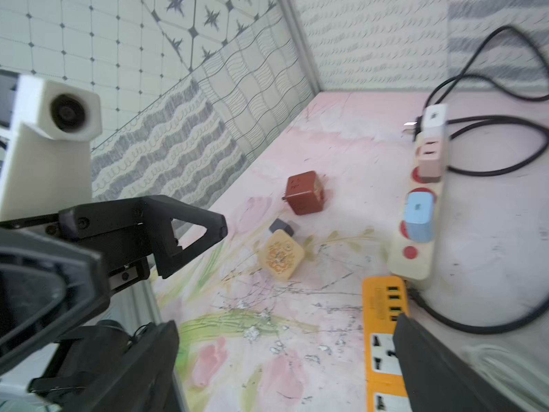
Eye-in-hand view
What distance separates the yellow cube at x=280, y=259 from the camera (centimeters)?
about 34.3 cm
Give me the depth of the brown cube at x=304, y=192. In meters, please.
about 0.409 m
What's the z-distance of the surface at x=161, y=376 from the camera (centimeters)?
about 8.7 cm
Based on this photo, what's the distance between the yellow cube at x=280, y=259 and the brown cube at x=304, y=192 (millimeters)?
about 125 mm
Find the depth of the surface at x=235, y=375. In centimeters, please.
about 33.3 cm
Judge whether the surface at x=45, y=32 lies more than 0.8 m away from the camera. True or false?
false
